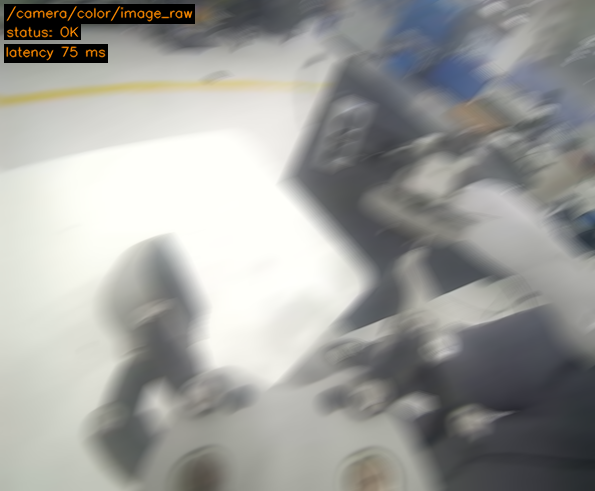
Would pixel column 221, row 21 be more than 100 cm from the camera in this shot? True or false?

true

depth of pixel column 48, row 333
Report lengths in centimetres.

28.1

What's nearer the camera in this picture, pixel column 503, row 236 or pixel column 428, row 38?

pixel column 503, row 236

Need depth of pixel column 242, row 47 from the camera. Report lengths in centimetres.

278.0

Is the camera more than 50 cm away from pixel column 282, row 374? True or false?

false

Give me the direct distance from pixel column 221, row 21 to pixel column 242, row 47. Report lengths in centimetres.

36.2

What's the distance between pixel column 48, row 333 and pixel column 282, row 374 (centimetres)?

34.6

